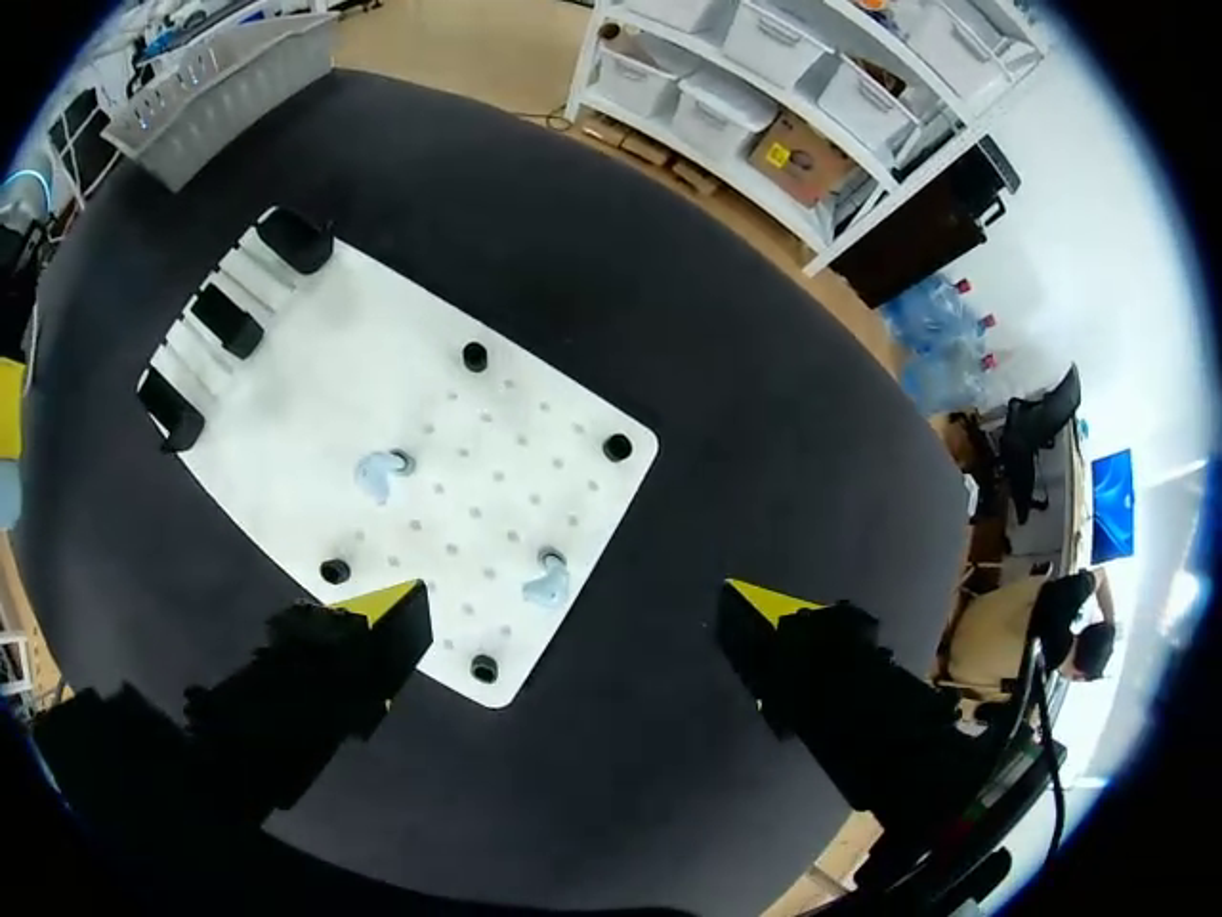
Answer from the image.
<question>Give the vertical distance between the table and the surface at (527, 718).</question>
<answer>0.0 centimetres</answer>
